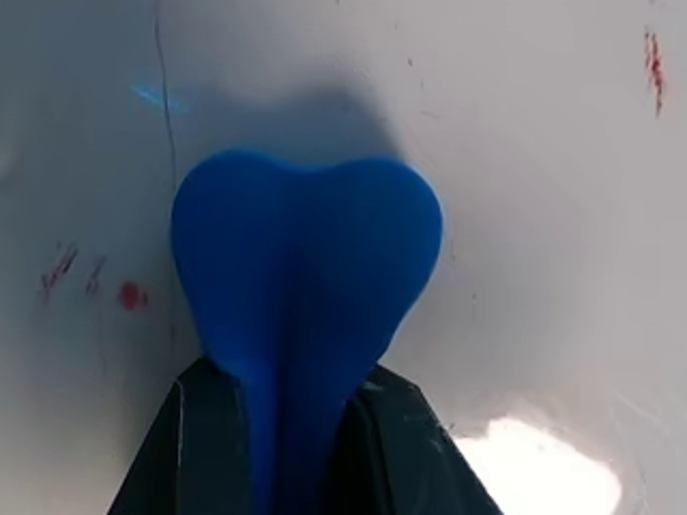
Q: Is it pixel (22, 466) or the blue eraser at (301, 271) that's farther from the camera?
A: Pixel (22, 466).
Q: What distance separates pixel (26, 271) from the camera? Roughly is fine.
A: Pixel (26, 271) sits about 126 millimeters away.
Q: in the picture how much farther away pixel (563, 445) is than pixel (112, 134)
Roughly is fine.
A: Roughly 24 millimeters farther from the camera.
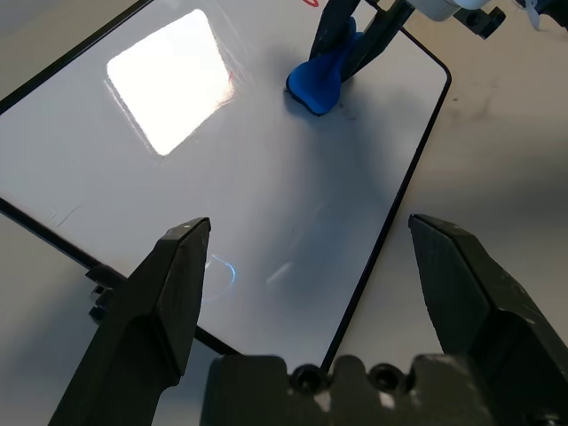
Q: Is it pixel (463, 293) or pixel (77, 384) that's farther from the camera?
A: Pixel (463, 293).
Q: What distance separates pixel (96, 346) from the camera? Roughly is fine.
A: Pixel (96, 346) sits about 66 millimeters away.
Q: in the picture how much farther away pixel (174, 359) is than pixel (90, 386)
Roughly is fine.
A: Roughly 23 millimeters farther from the camera.
